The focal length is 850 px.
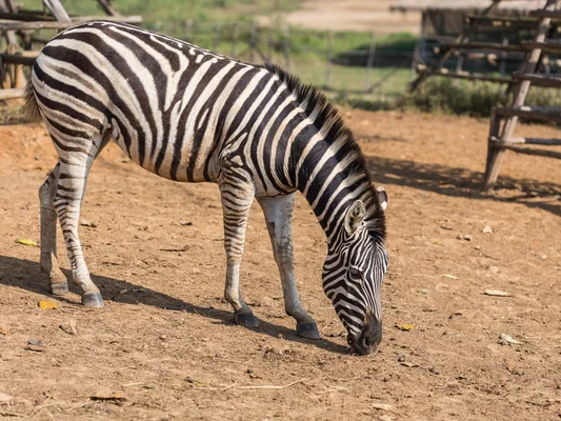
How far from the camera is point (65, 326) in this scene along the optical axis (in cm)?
533

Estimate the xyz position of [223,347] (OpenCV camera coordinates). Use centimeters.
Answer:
(-35, 86, 532)

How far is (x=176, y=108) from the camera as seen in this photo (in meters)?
5.67

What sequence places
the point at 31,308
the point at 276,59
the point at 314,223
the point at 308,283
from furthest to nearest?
the point at 276,59 → the point at 314,223 → the point at 308,283 → the point at 31,308

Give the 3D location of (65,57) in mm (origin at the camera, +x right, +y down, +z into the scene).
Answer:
(-1452, -1035, 5772)

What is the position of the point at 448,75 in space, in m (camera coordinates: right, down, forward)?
(3.15, -2.53, 15.93)

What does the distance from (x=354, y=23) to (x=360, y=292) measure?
40.4m

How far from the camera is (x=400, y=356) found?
18.0ft

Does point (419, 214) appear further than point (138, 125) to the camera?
Yes

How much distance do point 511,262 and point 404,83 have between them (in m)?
16.7

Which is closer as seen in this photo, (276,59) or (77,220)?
(77,220)

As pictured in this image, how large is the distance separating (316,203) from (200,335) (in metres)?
1.13

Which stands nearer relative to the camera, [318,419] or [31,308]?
[318,419]

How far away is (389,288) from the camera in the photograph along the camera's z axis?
6.95m

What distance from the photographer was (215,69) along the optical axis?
5760 mm

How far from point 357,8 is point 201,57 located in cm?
4695

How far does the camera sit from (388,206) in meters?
9.51

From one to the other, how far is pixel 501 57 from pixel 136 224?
11.8 m

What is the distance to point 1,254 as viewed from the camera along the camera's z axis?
6779mm

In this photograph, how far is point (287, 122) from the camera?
217 inches

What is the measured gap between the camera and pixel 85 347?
5071 mm

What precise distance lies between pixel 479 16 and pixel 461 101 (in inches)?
84.5

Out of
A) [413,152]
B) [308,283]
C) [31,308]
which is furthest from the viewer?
[413,152]
